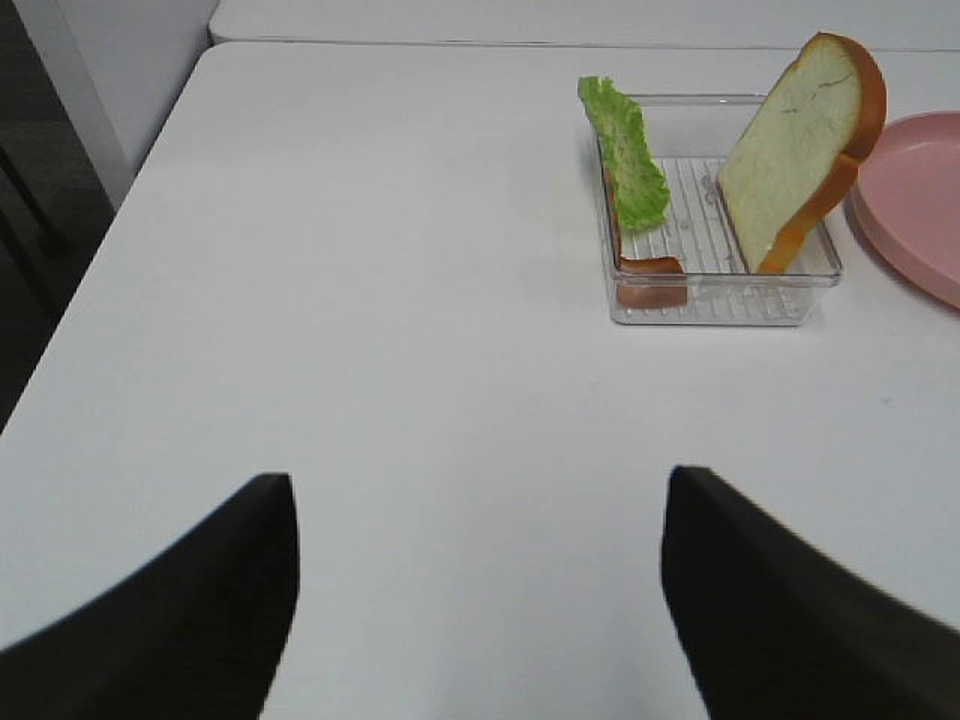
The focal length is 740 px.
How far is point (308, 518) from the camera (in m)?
0.386
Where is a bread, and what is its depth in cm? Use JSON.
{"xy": [795, 161], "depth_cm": 45.9}
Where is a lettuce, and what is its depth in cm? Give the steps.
Position in the image: (641, 194)
Endpoints: (604, 79), (650, 228)
Size in the image = sqrt((650 - 604)^2 + (228 - 79)^2) = 156 px
True size: about 10.8 cm
Distance from the camera = focal length * true size / size in the image = 740 * 10.8 / 156 = 51.2 cm
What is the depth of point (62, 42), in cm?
52.0
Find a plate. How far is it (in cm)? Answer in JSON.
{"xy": [905, 195], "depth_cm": 54.2}
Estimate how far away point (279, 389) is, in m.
0.439
